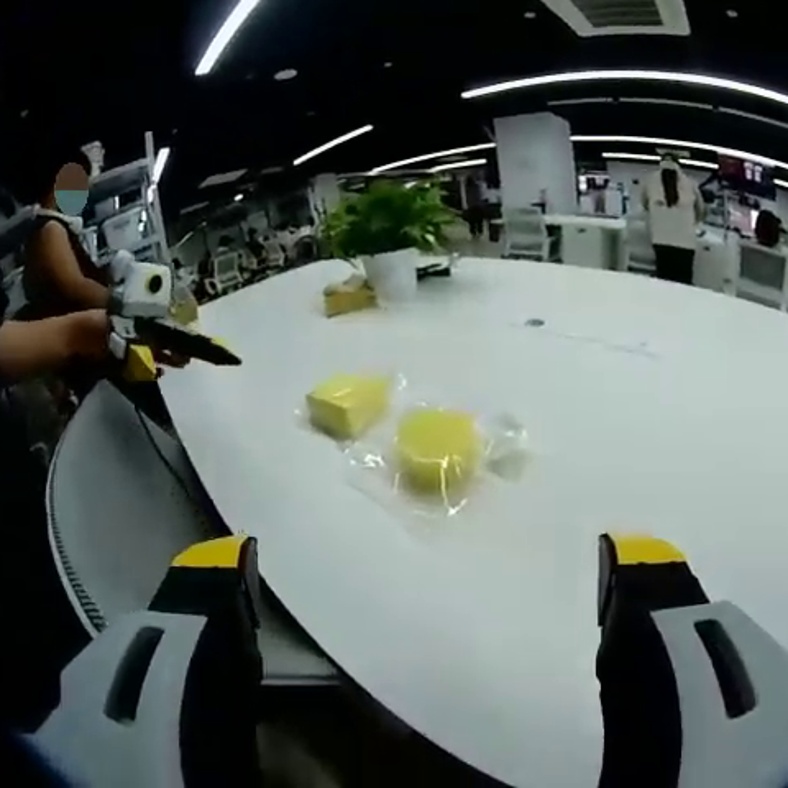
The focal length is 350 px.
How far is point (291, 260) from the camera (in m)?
5.080
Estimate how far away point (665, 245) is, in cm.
201.9
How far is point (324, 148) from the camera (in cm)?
446.1
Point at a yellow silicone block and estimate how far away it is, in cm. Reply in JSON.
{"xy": [345, 406], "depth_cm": 38.7}
